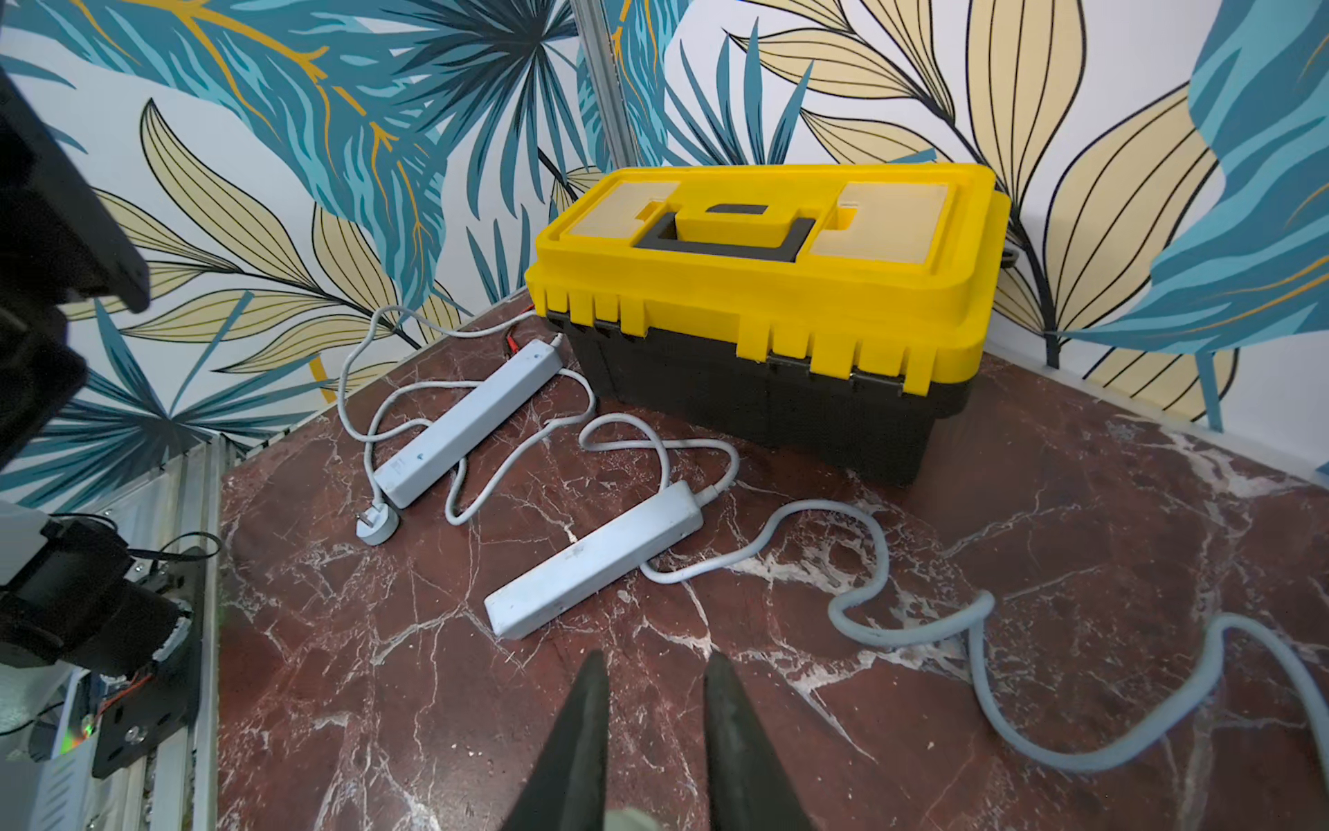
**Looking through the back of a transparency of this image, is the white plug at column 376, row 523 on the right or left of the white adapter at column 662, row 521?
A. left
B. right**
B

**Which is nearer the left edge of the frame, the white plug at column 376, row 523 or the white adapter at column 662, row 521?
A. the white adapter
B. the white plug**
B

